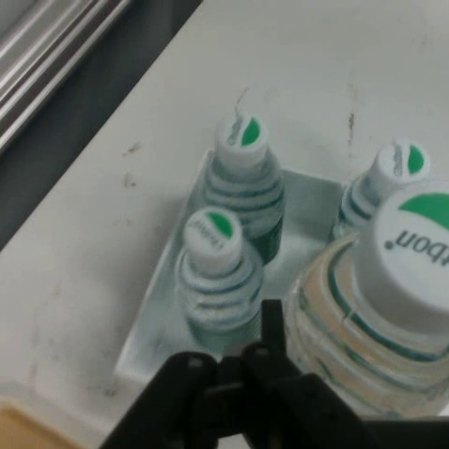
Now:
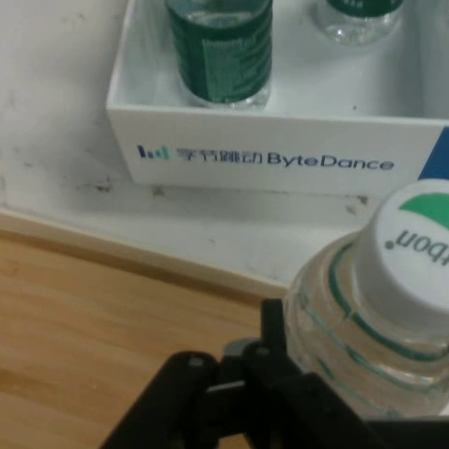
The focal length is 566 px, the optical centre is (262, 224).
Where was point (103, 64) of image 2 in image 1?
[136, 271]
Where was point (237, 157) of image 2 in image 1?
hidden
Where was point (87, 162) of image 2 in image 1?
[103, 364]
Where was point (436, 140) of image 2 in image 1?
out of view
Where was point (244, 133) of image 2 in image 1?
hidden
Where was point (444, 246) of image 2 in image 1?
moved
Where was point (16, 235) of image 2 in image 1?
[33, 425]
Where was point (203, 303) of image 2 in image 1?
out of view
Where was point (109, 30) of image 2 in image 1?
[148, 238]
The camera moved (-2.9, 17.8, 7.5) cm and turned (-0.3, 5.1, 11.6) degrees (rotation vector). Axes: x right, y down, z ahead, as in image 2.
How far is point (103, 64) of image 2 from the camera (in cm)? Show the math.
Match in image 1: (136, 271)
Lens distortion: small
Corrected for the turn = (136, 271) rotated by (0.3, -5.1, -11.6) degrees = (94, 299)
Shift in y = 299 − 64 = 235 px
Pixels from centre = 299 − 224 = 75 px
Depth = (focal length × move down − pixels from centre × move ahead) / shift = (566 × 17.8 − 75 × 7.5) / 235 = (10074.8 − 562.5) / 235 = 9512.3 / 235 = 40.5 cm
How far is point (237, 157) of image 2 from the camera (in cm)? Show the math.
Match in image 1: hidden, so can't triangulate
Depth ≈ 33.1 cm
